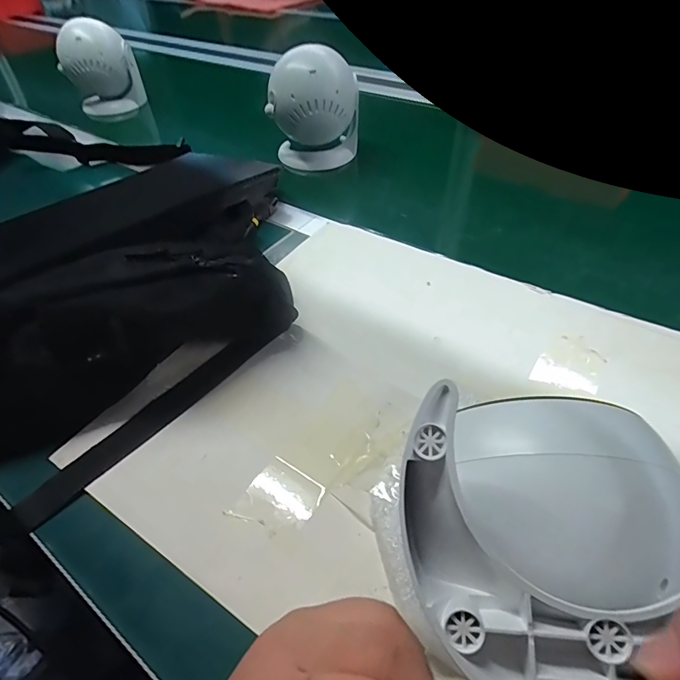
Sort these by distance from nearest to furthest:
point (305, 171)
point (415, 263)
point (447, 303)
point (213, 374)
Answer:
point (213, 374) → point (447, 303) → point (415, 263) → point (305, 171)

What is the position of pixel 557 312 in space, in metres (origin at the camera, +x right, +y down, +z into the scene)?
(0.191, -0.024, 0.371)

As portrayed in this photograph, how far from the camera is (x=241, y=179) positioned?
1.481 feet

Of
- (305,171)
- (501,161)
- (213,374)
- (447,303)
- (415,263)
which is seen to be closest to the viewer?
(213,374)

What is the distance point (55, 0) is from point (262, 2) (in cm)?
135.1

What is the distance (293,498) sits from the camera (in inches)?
10.56

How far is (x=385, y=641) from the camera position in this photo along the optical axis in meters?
0.147

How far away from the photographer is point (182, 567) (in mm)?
246

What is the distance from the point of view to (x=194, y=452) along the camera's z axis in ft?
0.958

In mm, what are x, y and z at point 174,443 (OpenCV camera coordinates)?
(-117, 73, 299)

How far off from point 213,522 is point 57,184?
1.972 ft

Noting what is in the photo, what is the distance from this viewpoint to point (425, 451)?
0.144 meters

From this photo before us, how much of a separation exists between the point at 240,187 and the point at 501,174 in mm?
455

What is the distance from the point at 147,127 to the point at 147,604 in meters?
0.877

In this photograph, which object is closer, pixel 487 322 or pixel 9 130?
pixel 487 322

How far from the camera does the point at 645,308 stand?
37.7 centimetres

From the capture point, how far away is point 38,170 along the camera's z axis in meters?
0.620

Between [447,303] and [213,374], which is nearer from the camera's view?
[213,374]

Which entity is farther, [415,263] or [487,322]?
[415,263]

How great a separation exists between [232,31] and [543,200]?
1498 millimetres

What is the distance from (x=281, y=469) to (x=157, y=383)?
127mm

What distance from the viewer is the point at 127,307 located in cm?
30.8

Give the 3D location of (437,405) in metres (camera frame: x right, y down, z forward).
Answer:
(0.034, 0.023, 0.146)
